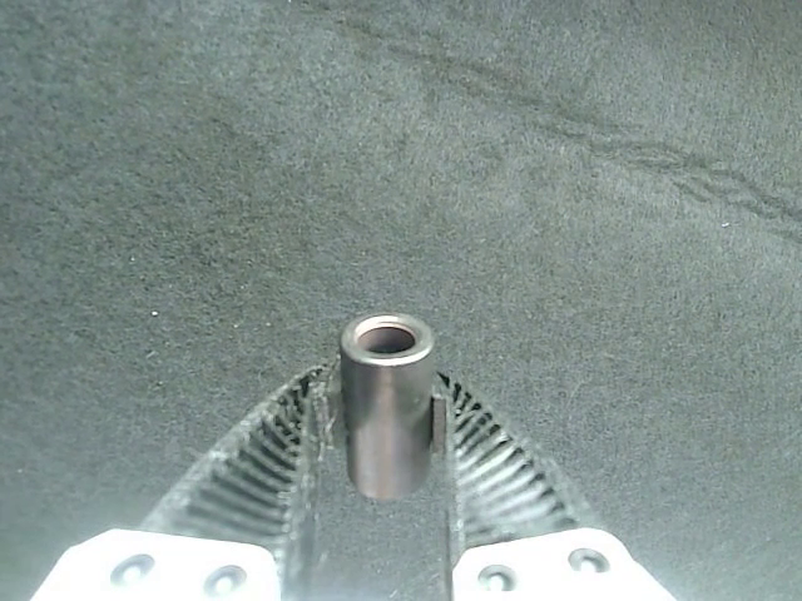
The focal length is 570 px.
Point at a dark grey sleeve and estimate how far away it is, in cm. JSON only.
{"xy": [387, 400], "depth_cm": 11.2}
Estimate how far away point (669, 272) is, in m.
0.213
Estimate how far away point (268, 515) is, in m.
0.088
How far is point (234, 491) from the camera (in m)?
0.090
